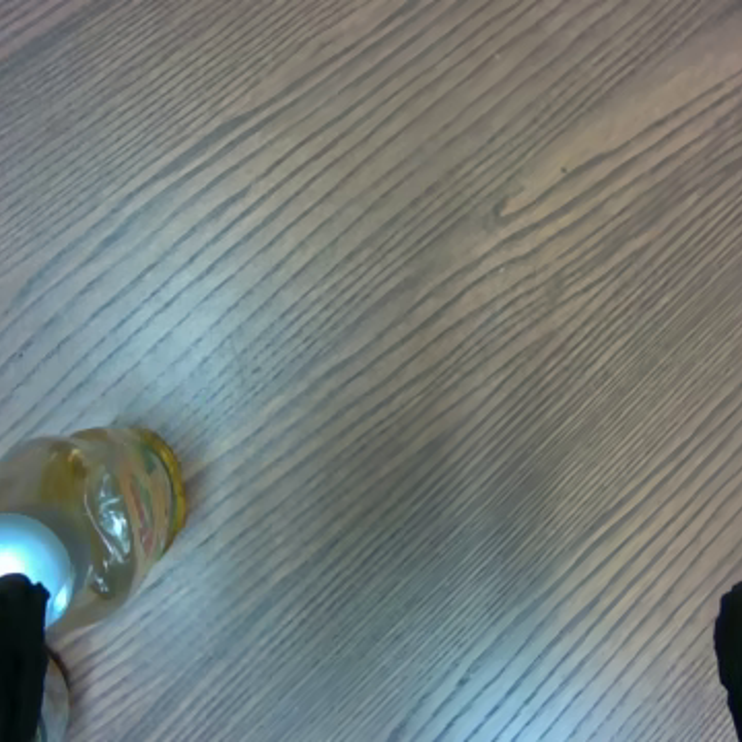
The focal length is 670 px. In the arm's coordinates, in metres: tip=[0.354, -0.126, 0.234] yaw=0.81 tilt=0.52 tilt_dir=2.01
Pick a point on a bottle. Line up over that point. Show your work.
Bottle: at (77, 503)
Where the gripper would land: (298, 463)
Offset right in the picture ~ -0.074 m
Offset up in the picture ~ -0.002 m
Picture right, in the arm's axes = (cos(yaw), sin(yaw)) = (cos(0.81), sin(0.81)) = (0.689, 0.724)
Picture up, in the arm's axes = (-sin(yaw), cos(yaw)) = (-0.724, 0.689)
Move = offset right * picture right + offset up * picture up = -0.074 * (0.689, 0.724) + (-0.002) * (-0.724, 0.689) = (-0.050, -0.055) m
New position = tip + move = (0.354, -0.126) + (-0.050, -0.055) = (0.304, -0.181) m
Length of the move = sqrt((-0.050)**2 + (-0.055)**2) = 0.074 m
Lined up before moving (within 0.02 m)? 0.074 >= 0.02, so no
